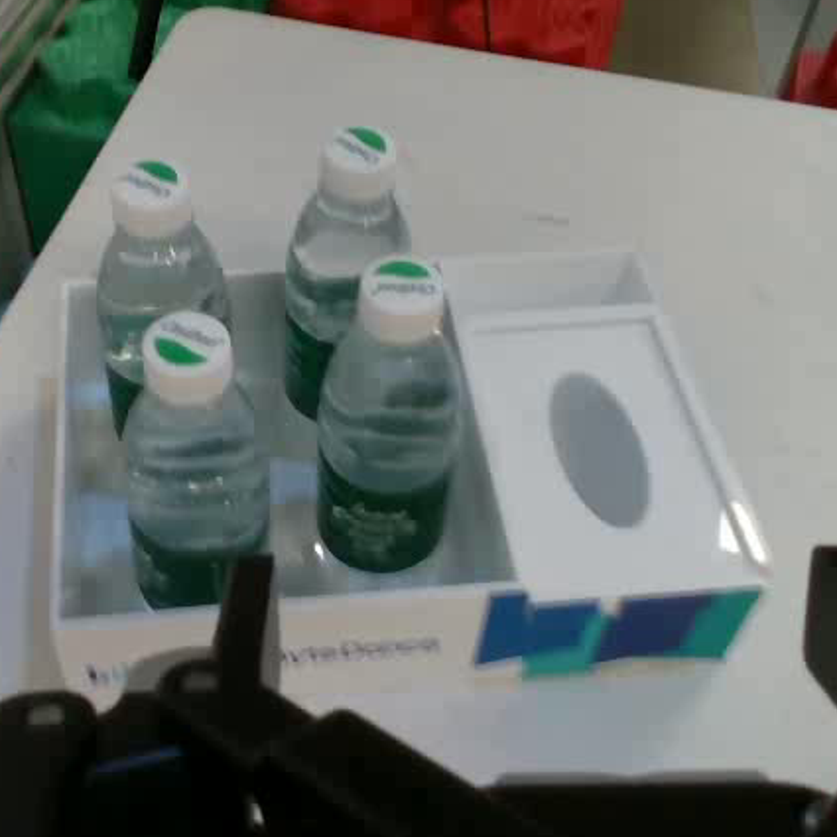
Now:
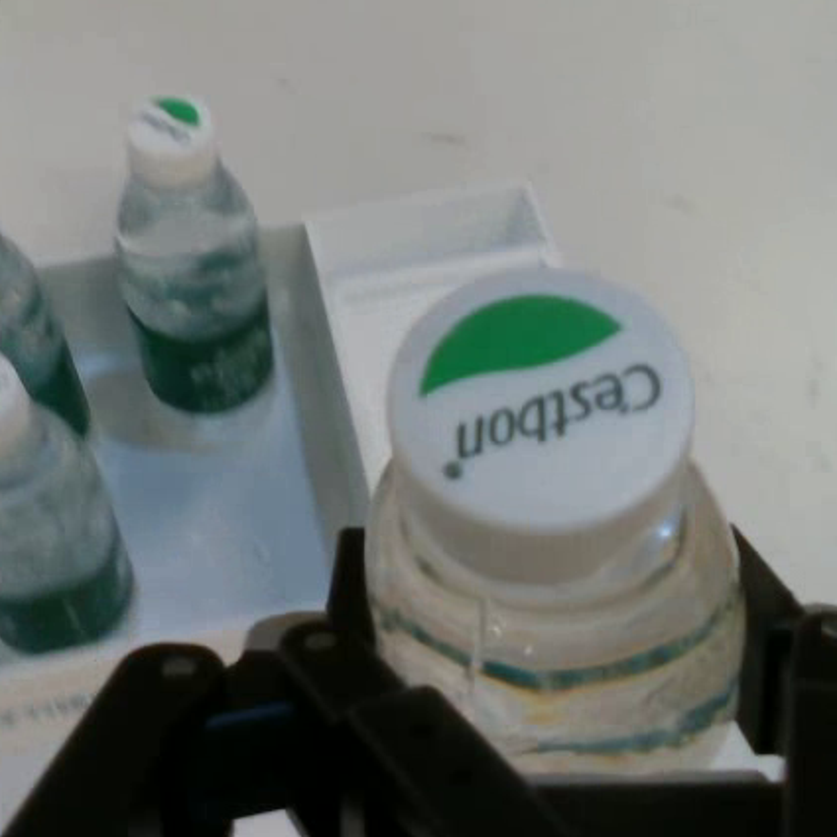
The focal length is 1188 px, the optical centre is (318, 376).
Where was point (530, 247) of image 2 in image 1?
[639, 305]
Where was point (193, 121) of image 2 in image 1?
[381, 148]
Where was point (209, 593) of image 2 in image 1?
[329, 583]
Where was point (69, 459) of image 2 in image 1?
[253, 425]
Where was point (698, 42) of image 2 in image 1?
[783, 156]
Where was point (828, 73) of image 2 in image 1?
out of view
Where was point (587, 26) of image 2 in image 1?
[683, 134]
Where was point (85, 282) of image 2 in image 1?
[240, 299]
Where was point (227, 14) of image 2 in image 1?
[357, 94]
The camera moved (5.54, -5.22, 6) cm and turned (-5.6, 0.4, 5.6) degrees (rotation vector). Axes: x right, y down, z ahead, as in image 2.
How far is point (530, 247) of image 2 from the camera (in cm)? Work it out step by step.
In image 1: (639, 305)
Lens distortion: small
Without the rotation = (639, 305) rotated by (5.6, -0.4, -5.6) degrees = (620, 157)
Shift in x = 620 − 530 = 90 px
Pixels from centre = 620 − 318 = 302 px
Depth = (focal length × move right − pixels from centre × move ahead) / shift = (1188 × 5.54 − 302 × 6) / 90 = (6581.52 − 1812) / 90 = 4769.52 / 90 = 53.0 cm
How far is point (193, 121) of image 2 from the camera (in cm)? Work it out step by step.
In image 1: (381, 148)
Lens distortion: small
Without the rotation = (381, 148) rotated by (5.6, -0.4, -5.6) degrees = (345, 20)
Shift in x = 345 − 193 = 152 px
Pixels from centre = 345 − 318 = 27 px
Depth = (focal length × move right − pixels from centre × move ahead) / shift = (1188 × 5.54 − 27 × 6) / 152 = (6581.52 − 162) / 152 = 6419.52 / 152 = 42.2 cm
